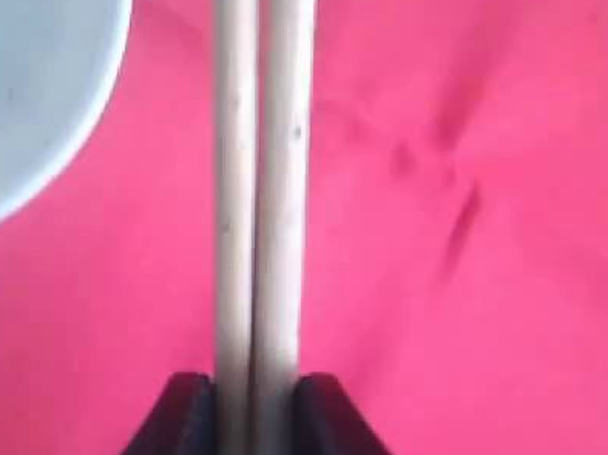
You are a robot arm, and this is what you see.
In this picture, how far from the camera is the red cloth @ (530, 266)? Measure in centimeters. 24.8 centimeters.
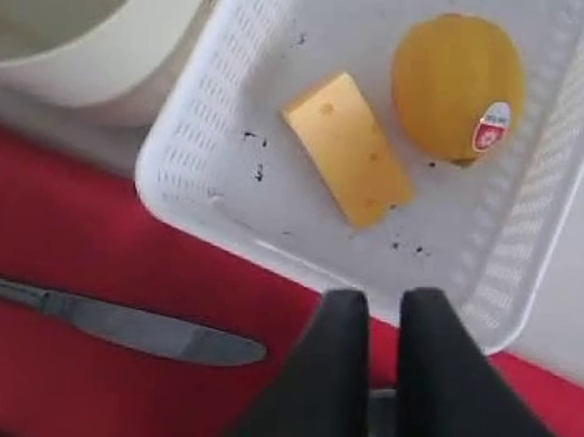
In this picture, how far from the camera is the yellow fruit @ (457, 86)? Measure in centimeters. 31.8 centimeters.
